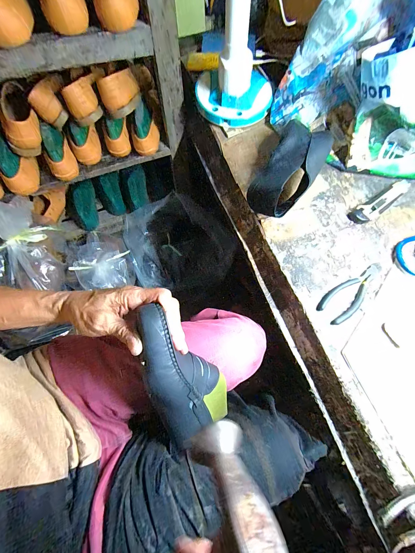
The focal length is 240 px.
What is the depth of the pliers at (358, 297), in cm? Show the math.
Edge pixels: (316, 310), (380, 265)
Actual span parallel to the image plane ≈ 13.9 cm
Apparent span = sqrt((380 - 316)^2 + (310 - 265)^2) = 78 px
Depth = focal length * actual span / apparent span = 240 * 13.9 / 78 = 42.8 cm
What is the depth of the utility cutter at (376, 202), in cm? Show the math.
Edge pixels: (350, 221), (411, 183)
Actual span parallel to the image plane ≈ 14.7 cm
Apparent span = sqrt((411 - 350)^2 + (221 - 183)^2) = 72 px
Depth = focal length * actual span / apparent span = 240 * 14.7 / 72 = 49.0 cm
